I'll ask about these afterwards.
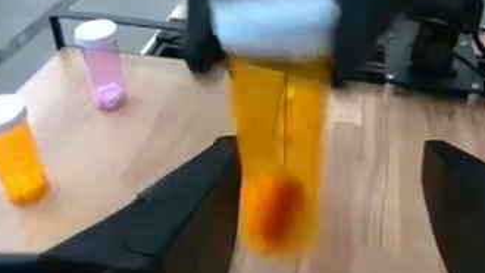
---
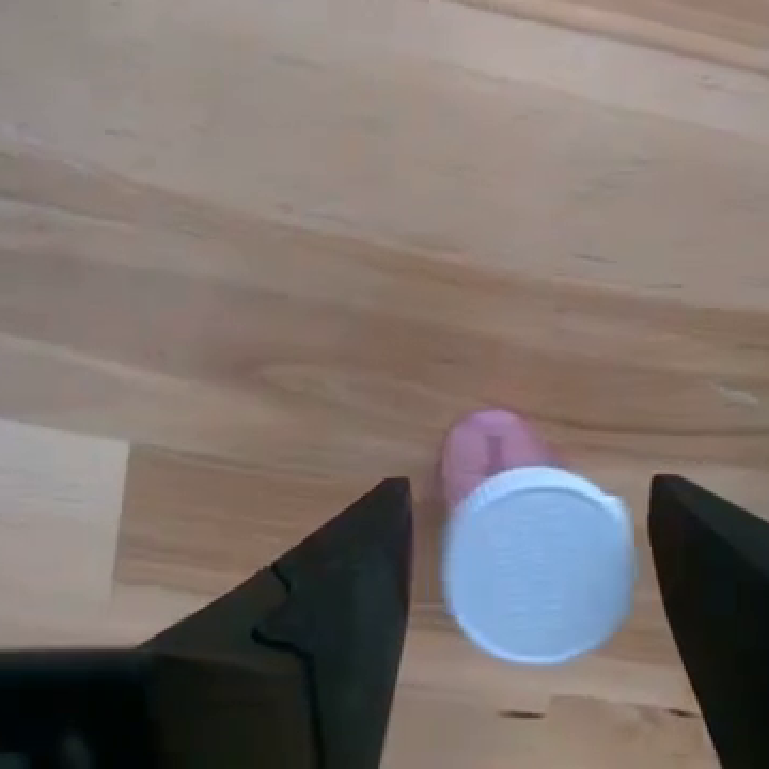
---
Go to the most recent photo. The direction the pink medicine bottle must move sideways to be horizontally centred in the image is left.
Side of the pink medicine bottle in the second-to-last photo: left.
